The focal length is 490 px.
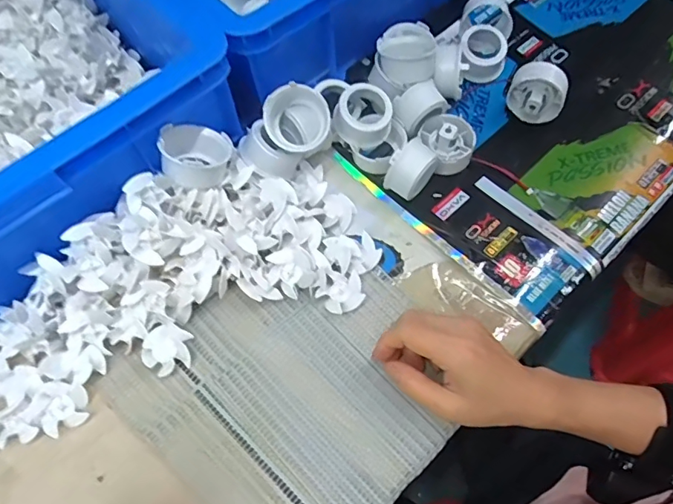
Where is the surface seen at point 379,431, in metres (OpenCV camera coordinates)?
(0.033, 0.137, 0.361)

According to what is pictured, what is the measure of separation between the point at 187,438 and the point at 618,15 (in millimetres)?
629

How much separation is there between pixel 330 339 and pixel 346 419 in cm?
6.5

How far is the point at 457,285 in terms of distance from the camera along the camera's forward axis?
41.3 centimetres

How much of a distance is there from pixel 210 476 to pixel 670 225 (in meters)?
0.689

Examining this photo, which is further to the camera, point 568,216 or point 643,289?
point 643,289

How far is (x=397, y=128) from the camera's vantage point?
47.0 cm

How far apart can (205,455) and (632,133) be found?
19.27 inches

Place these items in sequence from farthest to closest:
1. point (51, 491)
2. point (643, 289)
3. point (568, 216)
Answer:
point (643, 289) → point (568, 216) → point (51, 491)

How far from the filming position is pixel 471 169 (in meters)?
0.472

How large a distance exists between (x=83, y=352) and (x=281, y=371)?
0.151 metres

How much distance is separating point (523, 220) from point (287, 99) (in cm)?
23.4

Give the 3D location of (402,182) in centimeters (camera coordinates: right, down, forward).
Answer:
(6.0, -6.0, 43.3)

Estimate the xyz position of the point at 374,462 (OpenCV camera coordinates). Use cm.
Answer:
(2.9, 15.6, 35.0)

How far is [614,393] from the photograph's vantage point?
1.102 feet

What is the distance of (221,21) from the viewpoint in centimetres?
39.8

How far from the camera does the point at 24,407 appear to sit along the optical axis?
0.385m

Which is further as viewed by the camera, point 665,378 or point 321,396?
point 665,378

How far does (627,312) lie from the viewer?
3.281 ft

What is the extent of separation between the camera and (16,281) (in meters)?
0.413

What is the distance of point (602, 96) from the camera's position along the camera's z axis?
499 mm

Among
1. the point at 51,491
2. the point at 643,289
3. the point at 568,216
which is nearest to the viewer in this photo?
the point at 51,491

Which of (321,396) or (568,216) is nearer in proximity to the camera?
(321,396)
